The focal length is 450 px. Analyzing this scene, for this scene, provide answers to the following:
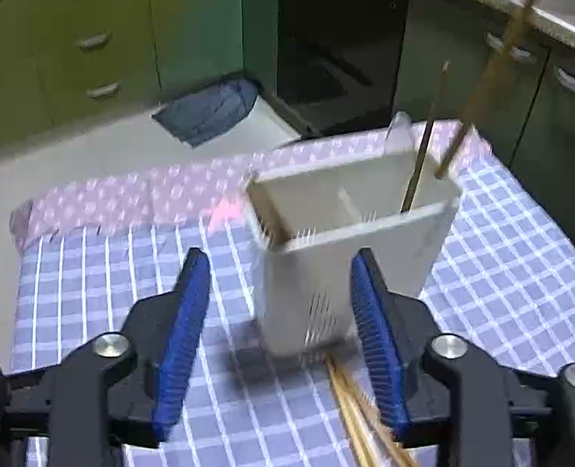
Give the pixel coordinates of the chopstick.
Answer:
[517,32]

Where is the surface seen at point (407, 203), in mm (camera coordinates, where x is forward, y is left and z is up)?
(341, -94, 22)

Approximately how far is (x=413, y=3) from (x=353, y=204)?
887 mm

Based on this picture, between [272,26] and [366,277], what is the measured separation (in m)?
1.705

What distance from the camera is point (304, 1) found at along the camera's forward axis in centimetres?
135.6

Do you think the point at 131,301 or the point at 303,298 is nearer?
the point at 303,298

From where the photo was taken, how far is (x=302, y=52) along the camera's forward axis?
1.511 m

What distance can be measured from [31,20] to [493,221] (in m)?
1.575

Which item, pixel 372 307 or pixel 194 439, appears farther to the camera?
pixel 194 439

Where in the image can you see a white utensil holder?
(349,250)

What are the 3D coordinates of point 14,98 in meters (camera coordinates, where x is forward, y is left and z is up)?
(1.449, 1.062, 0.481)

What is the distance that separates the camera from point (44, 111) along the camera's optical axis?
5.156ft

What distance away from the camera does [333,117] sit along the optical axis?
154.0cm

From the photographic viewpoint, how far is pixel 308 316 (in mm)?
337

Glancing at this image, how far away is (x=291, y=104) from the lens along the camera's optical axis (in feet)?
5.788

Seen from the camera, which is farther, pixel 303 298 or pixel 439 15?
pixel 439 15

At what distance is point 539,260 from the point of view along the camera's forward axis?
0.451 meters

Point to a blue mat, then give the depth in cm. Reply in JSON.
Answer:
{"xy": [210, 108], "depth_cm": 189.4}

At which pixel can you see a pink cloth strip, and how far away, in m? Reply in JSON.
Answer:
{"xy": [152, 185], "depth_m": 0.520}

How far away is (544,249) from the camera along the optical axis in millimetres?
460

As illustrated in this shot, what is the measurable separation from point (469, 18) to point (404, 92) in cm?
33.1
